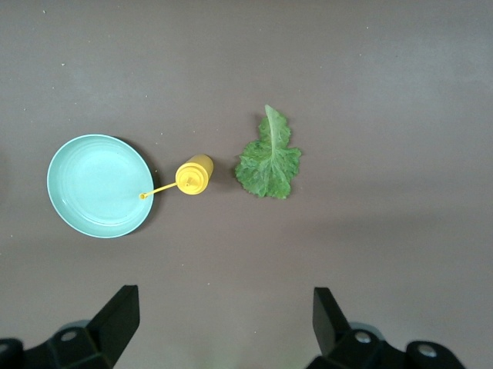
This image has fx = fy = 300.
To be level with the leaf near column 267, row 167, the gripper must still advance 39.4 centimeters.
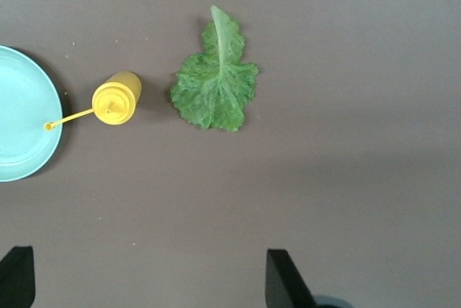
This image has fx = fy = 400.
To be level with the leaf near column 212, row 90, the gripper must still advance 39.4 centimeters.
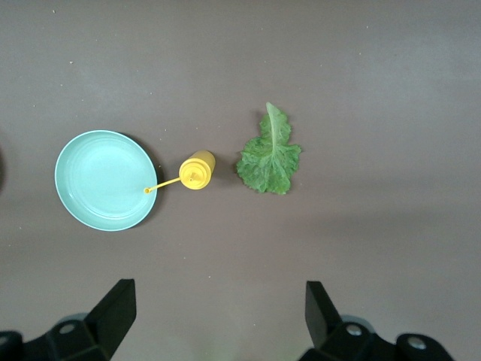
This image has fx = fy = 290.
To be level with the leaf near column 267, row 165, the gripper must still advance 39.4 centimeters.
